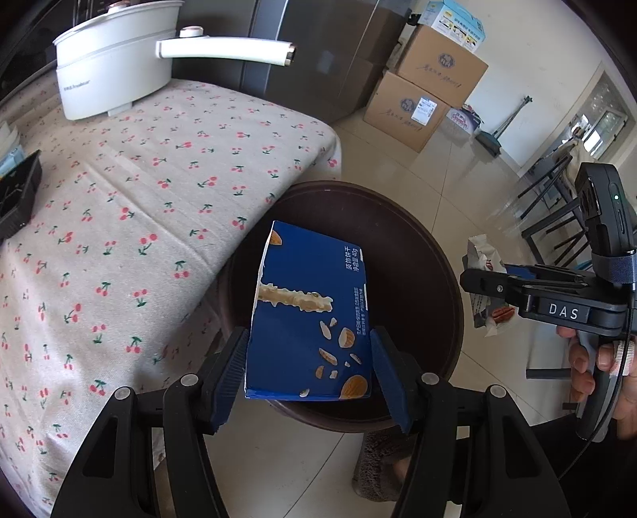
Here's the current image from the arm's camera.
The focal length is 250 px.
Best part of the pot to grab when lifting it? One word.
Handle
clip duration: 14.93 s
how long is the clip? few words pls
14.93 s
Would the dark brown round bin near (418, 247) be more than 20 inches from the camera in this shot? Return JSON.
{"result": false}
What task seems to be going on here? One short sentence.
The gripper seems to be dropping a snack box into a round bin.
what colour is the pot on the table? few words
White
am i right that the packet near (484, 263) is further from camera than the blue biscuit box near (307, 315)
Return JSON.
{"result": true}
